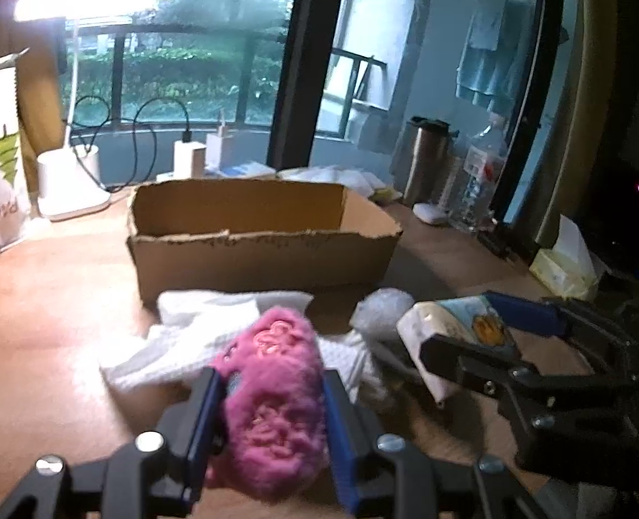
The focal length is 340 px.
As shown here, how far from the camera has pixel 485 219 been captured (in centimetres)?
66.1

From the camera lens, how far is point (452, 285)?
419 millimetres

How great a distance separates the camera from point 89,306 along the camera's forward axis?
9.56 inches

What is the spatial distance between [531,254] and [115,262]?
64.4cm

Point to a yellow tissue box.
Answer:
[565,269]

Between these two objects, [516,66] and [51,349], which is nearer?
[51,349]

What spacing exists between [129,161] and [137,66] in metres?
0.18

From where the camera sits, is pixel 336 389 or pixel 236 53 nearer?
pixel 336 389

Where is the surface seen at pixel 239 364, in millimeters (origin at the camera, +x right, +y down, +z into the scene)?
(-26, 35, 108)

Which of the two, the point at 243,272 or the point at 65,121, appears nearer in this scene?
the point at 243,272

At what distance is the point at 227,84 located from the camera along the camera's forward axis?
582 millimetres

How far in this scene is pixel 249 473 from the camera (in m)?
0.08

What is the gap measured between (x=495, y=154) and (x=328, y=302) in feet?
1.36

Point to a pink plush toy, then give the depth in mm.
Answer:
[275,414], 95 mm

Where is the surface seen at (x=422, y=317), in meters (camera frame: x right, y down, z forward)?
(0.050, 0.026, 0.157)

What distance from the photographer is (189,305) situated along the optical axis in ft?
0.69

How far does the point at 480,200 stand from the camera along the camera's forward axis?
549 mm

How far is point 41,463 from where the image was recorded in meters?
0.05

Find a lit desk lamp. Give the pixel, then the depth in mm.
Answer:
[70,185], 361 mm

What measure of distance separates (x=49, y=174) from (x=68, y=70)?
0.15 metres
